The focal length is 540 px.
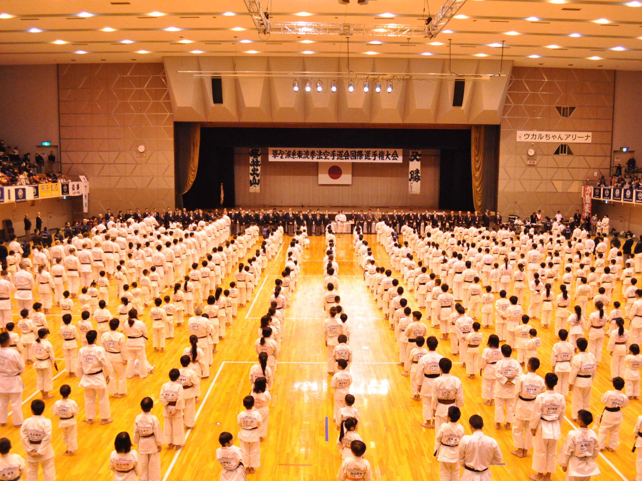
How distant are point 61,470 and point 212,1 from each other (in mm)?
16724

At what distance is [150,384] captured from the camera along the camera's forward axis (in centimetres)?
1085

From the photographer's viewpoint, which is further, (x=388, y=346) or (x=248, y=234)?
(x=248, y=234)

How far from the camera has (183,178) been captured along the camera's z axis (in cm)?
3425

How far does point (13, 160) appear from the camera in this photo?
31569 millimetres

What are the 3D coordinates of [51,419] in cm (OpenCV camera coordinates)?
(-464, 309, 943)

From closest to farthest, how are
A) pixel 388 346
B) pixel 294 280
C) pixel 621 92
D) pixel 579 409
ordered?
pixel 579 409, pixel 388 346, pixel 294 280, pixel 621 92

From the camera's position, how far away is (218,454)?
638 cm

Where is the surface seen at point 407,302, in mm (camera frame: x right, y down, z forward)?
(2513, 1803, 15771)

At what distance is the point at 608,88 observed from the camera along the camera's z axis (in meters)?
32.6

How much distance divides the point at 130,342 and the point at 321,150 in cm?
2853

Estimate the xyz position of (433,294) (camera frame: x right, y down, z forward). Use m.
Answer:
(2.94, 1.41, 14.18)

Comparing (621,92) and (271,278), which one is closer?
(271,278)

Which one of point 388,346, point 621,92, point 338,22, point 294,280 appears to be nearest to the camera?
point 388,346

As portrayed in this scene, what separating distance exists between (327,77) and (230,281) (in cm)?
1605

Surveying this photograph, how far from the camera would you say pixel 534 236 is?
74.8 ft

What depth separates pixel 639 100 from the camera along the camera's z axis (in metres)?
32.6

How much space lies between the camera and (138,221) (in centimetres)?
2735

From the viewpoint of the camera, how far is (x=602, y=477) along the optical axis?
24.9 ft

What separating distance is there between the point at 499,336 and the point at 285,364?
5.48 m

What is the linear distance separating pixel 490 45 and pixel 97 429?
2454 centimetres

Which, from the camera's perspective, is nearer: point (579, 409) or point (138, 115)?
point (579, 409)

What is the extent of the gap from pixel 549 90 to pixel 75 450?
3229cm
